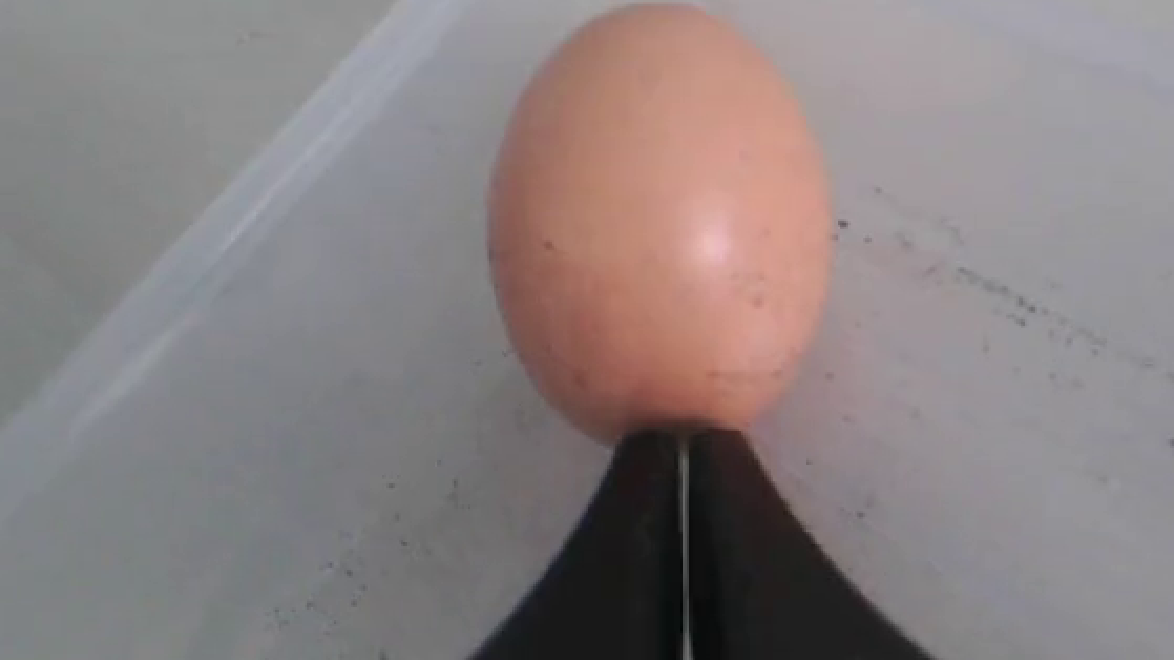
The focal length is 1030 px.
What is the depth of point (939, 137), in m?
0.17
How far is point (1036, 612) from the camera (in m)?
0.13
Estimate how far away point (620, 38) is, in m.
0.13
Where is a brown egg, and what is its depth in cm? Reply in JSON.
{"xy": [660, 204], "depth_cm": 11.7}
